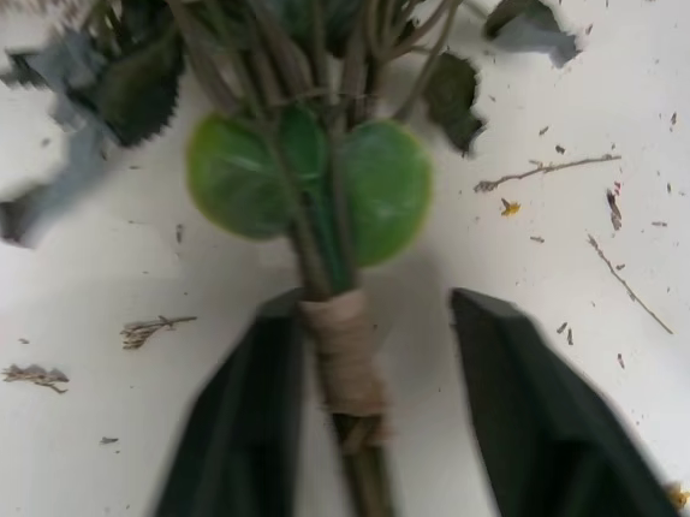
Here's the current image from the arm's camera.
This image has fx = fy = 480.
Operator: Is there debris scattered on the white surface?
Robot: Yes, dry bits and twigs.
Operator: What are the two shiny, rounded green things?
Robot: Leaves, likely artificial.
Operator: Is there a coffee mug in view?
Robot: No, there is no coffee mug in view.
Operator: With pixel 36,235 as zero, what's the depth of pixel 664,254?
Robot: 1.5 in
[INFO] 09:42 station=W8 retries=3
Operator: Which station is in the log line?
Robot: W8
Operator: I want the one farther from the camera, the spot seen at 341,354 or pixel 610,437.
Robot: the spot seen at 341,354
